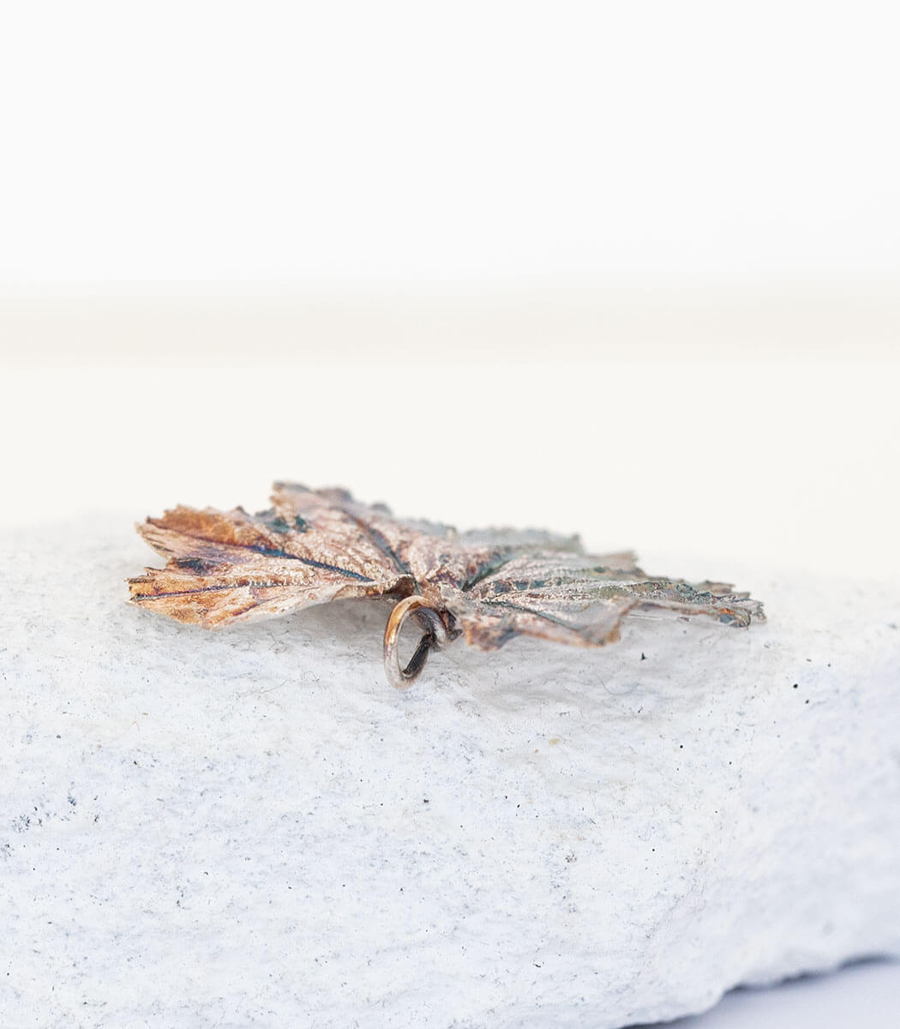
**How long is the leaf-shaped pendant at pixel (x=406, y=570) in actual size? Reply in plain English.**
The physical length of the leaf-shaped pendant at pixel (x=406, y=570) comes to roughly 4.1 cm.

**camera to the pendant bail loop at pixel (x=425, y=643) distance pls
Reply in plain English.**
The pendant bail loop at pixel (x=425, y=643) has a depth from the camera of 10.6 cm.

